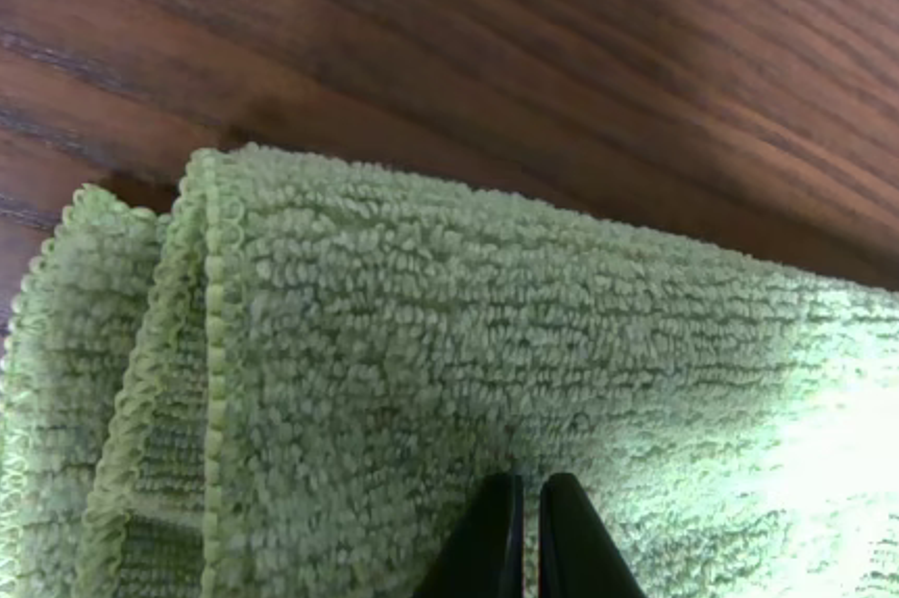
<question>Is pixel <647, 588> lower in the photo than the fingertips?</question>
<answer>yes</answer>
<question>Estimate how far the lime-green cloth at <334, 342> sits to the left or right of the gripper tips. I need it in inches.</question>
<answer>0.9 inches to the left</answer>
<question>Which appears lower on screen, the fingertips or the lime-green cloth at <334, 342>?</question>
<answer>the fingertips</answer>
